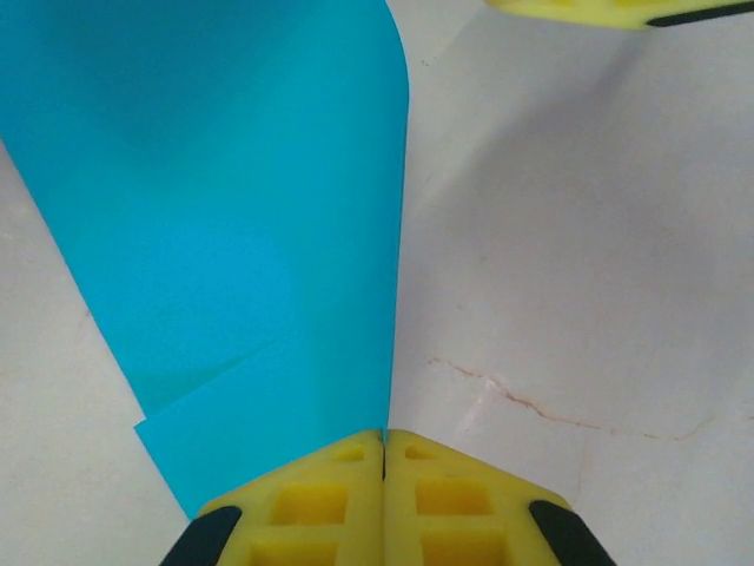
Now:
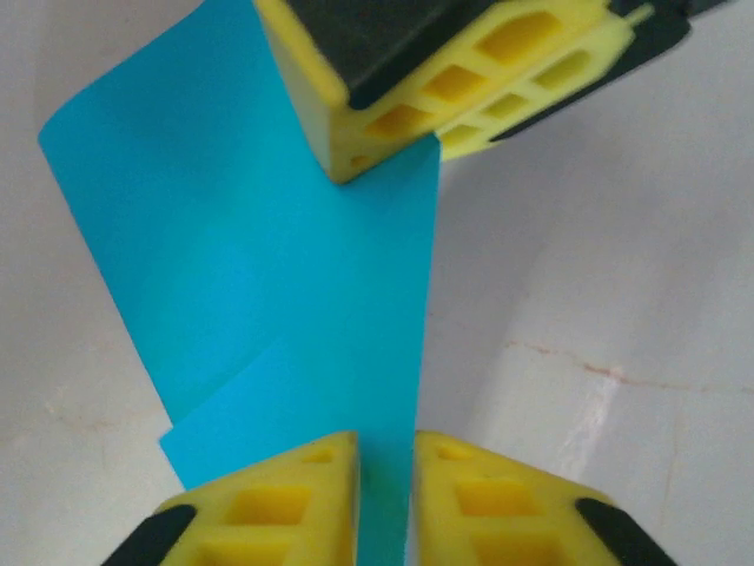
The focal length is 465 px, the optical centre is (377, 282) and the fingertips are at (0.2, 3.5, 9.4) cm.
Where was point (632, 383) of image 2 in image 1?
[548, 418]
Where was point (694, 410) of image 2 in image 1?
[601, 451]
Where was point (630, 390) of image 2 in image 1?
[546, 424]
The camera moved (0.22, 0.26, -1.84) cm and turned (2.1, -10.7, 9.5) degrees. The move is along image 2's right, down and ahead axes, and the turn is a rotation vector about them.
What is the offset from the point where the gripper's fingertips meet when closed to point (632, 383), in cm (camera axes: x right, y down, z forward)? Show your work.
Match in image 1: (548, 418)
Lens distortion: small
With the camera's turn undone = (548, 418) rotated by (-2.1, 10.7, -9.5) degrees = (682, 410)
Disparity in x = 682 - 632 = 50 px
Pixels from centre = 682 - 377 = 305 px
Depth = (focal length * move right - pixels from centre * move ahead) / disparity = (465 * 0.22 - 305 * (-1.84)) / 50 = (102.3 - (-561.2)) / 50 = 663.5 / 50 = 13.3 cm
Right of the camera = (x - centre x) * depth / focal length = (632 - 377) * 13.3 / 465 = 7.3 cm
Down from the camera = (y - centre y) * depth / focal length = (383 - 282) * 13.3 / 465 = 2.9 cm
From the fingertips = (right, down, depth) - fingertips = (7.3, 2.9, 13.3) - (0.2, 3.5, 9.4) = (7.1, -0.6, 3.9) cm
Between the fingers? no
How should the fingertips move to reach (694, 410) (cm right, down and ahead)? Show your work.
Match in image 1: (601, 451)
Lens distortion: small
With the camera's turn undone = (601, 451) rotated by (-2.1, 10.7, -9.5) degrees = (756, 440)
Disparity in x = 756 - 694 = 62 px
Pixels from centre = 756 - 377 = 379 px
Depth = (focal length * move right - pixels from centre * move ahead) / disparity = (465 * 0.22 - 379 * (-1.84)) / 62 = (102.3 - (-697.36)) / 62 = 799.66 / 62 = 12.9 cm
Right of the camera = (x - centre x) * depth / focal length = (694 - 377) * 12.9 / 465 = 8.8 cm
Down from the camera = (y - centre y) * depth / focal length = (410 - 282) * 12.9 / 465 = 3.6 cm
From the fingertips = (right, down, depth) - fingertips = (8.8, 3.6, 12.9) - (0.2, 3.5, 9.4) = (8.6, 0.1, 3.5) cm
Between the fingers? no
